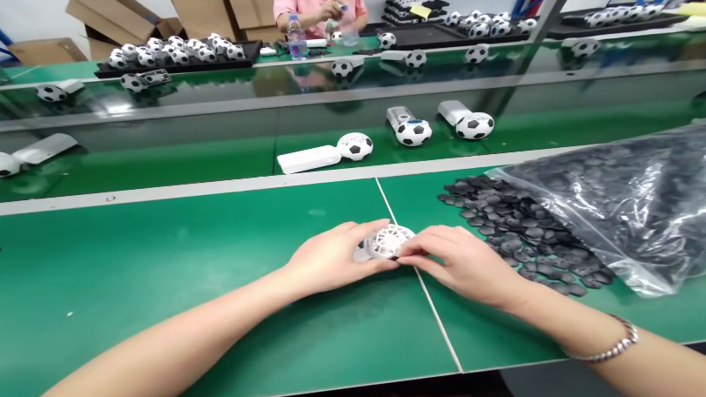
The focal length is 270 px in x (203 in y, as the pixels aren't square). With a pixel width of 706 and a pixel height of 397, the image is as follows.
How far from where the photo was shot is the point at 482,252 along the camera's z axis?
252mm

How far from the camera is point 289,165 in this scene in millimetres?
469

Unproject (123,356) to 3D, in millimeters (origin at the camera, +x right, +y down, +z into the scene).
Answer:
(-169, 154, 178)

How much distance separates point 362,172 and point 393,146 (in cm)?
17.1

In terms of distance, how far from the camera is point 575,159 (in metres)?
0.412

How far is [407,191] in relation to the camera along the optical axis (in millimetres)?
448

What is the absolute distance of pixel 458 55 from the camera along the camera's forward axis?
3.000 ft

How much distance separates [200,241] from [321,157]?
0.268 metres

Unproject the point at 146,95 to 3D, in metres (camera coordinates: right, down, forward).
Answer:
(-0.631, -0.418, 0.807)

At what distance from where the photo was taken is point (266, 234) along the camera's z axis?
36.7cm

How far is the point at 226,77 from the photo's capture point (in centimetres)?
101.7

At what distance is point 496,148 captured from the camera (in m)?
0.553

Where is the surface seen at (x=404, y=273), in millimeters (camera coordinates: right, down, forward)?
(61, 119, 323)

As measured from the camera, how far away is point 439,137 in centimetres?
62.5
